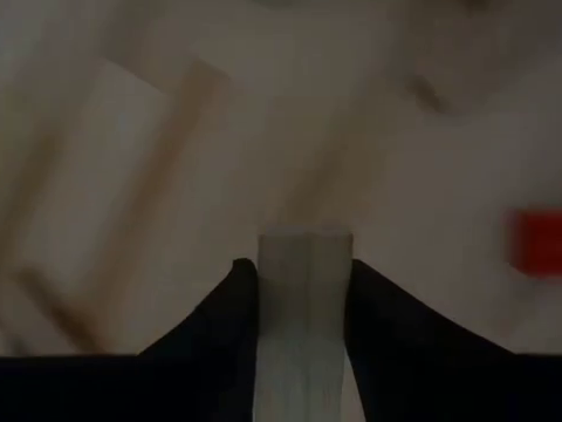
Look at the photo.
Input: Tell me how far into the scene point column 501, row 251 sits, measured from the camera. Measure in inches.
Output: Its depth is about 8.1 in.
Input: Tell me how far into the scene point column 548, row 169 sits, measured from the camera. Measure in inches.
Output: Its depth is about 7.8 in.
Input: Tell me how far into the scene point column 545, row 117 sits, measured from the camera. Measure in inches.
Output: Its depth is about 7.7 in.
